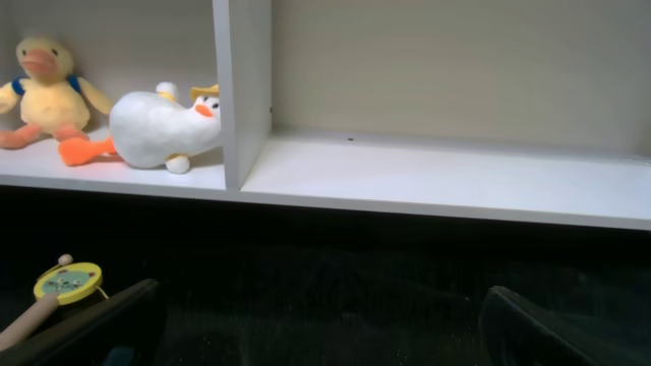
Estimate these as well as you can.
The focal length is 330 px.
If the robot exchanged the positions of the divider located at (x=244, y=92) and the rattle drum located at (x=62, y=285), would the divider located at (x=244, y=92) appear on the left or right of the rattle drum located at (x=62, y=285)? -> left
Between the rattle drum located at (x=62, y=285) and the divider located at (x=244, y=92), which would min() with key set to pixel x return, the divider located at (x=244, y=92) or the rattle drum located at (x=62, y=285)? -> the rattle drum
